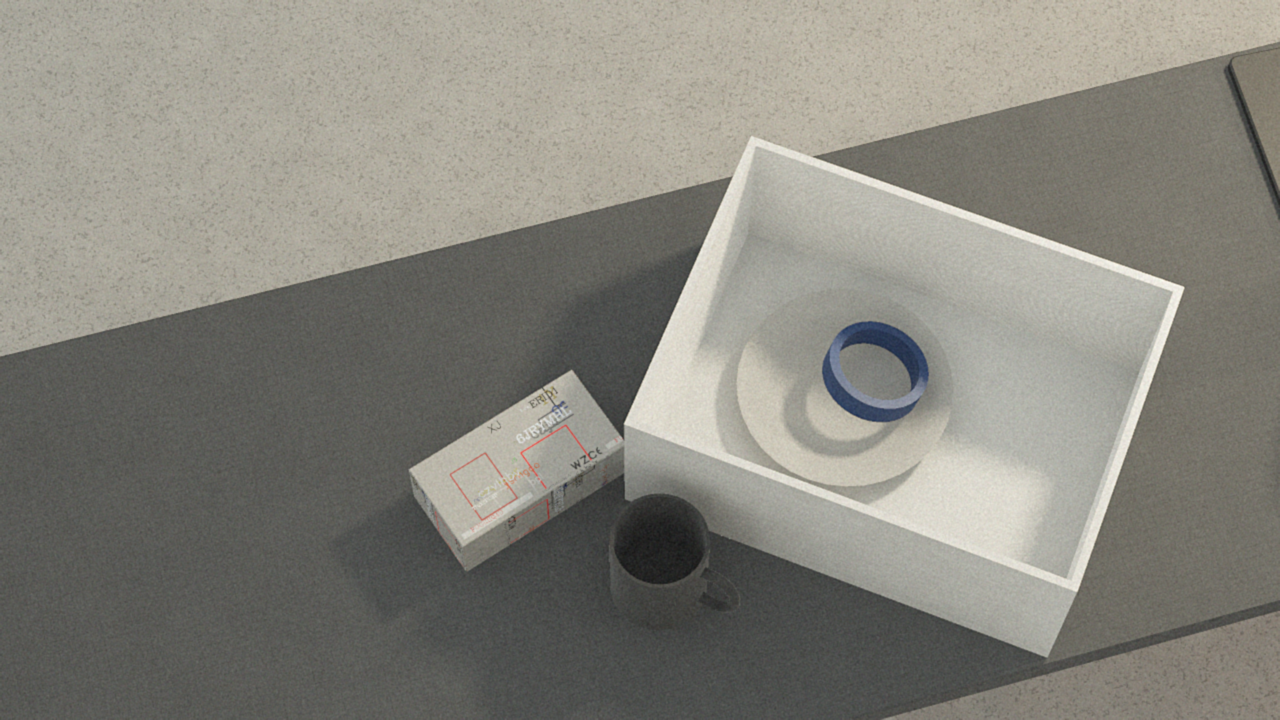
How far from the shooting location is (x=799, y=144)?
3.288 m

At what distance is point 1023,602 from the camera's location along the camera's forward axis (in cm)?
221.0

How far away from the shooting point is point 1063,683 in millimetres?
2993

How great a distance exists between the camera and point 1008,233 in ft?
7.494

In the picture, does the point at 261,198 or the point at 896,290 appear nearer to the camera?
the point at 896,290

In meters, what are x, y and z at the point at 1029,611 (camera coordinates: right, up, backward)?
(0.330, -0.213, -2.222)

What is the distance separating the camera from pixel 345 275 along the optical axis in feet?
8.055

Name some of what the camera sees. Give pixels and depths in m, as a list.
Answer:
- plate (806, 407): 2.392 m

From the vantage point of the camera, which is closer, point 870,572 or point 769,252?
point 870,572

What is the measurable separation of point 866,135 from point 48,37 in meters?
1.051

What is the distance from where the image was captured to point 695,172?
128.79 inches

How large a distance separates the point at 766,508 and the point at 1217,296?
51.0 cm

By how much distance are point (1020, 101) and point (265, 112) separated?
954 mm

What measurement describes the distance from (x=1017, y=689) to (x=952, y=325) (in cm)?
70.6

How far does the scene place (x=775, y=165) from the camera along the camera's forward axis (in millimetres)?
2338

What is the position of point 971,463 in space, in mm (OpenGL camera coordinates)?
(300, -94, -2374)

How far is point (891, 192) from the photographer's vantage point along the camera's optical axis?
90.58 inches

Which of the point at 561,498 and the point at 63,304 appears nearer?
the point at 561,498
